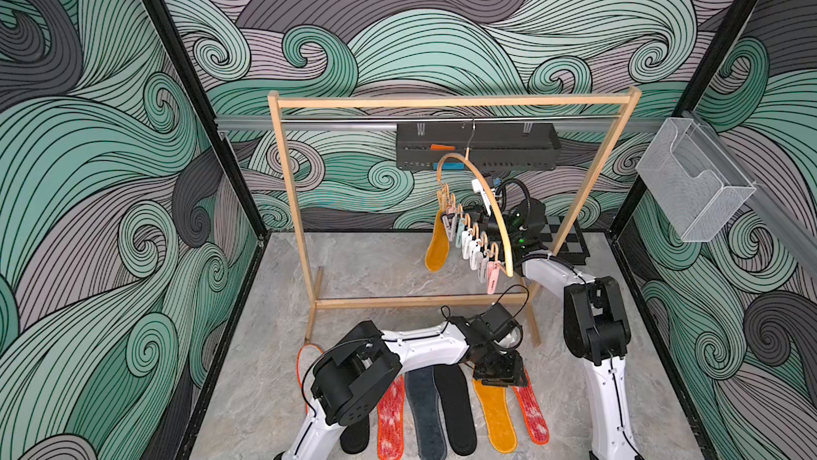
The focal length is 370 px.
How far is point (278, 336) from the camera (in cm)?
99.7
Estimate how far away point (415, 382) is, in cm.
89.9
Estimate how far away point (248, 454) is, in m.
0.805
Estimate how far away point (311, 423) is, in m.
0.567
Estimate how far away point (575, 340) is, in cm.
63.5
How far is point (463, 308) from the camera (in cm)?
102.8
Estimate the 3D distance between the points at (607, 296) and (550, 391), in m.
0.362
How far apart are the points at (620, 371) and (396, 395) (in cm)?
48.3
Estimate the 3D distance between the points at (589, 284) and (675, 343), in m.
0.537
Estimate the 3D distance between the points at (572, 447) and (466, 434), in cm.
23.2
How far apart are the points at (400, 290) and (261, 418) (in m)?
0.473
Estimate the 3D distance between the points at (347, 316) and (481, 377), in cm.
41.5
